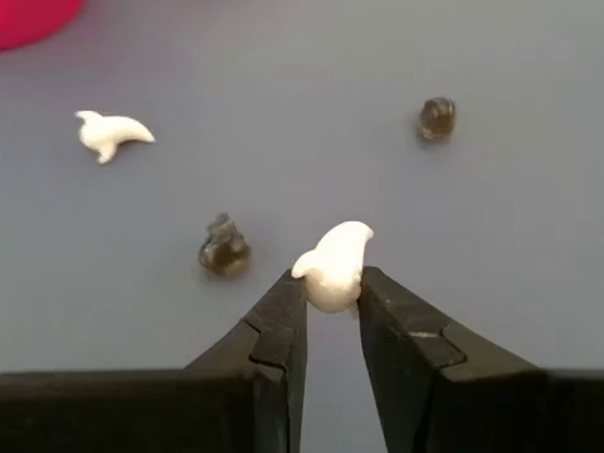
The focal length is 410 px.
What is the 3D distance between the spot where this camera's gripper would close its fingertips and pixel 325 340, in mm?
54

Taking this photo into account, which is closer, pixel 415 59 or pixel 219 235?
pixel 219 235

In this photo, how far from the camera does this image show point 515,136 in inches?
8.19

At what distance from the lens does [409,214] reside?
185 mm

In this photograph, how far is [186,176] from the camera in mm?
189

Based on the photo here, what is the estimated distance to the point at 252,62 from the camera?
0.738 ft

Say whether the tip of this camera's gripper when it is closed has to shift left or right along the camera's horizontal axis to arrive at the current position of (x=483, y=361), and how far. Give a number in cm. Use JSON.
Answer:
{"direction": "right", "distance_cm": 1.9}

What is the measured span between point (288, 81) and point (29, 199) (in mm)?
138

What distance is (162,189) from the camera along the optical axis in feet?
0.608

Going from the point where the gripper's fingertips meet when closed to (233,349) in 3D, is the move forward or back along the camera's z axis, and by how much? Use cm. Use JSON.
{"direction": "back", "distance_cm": 4.4}

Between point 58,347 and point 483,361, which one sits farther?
point 58,347

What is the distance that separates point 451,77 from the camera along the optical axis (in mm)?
226

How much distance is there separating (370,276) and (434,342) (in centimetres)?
3.3

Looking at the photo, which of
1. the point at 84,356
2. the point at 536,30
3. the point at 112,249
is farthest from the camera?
the point at 536,30

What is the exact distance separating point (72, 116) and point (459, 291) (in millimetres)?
201

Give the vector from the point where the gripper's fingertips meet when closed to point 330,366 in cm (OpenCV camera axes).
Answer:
(0.3, 3.3, 4.3)

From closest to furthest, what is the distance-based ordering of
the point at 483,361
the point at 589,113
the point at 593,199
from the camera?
the point at 483,361
the point at 593,199
the point at 589,113

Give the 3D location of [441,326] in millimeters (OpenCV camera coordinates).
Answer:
(25, 18, 73)

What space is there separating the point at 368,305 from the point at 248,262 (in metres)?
0.086

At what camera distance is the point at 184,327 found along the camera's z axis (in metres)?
0.157

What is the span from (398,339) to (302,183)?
0.404ft

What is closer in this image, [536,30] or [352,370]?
[352,370]

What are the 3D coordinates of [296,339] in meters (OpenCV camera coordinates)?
(-0.001, 0.020, 0.074)

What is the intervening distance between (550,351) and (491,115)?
0.119 meters

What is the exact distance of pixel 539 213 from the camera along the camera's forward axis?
0.188 metres

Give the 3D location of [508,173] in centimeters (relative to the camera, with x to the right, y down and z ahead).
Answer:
(9.8, -2.5, 19.7)

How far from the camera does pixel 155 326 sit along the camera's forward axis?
157 mm
